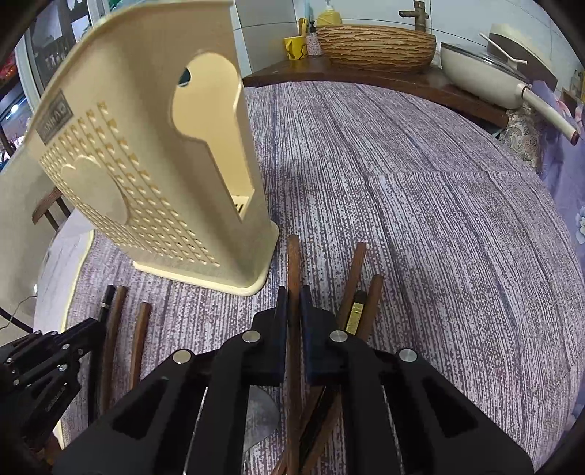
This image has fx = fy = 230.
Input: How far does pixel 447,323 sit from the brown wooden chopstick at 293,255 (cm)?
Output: 11.1
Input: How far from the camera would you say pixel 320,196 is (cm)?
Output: 18.7
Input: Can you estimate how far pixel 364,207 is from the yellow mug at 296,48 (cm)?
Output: 87.2
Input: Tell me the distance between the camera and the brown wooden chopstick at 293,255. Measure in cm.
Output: 14.3
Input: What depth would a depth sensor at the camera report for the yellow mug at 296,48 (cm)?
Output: 66.0
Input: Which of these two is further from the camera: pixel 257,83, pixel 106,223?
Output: pixel 257,83
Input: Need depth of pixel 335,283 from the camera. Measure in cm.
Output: 13.9
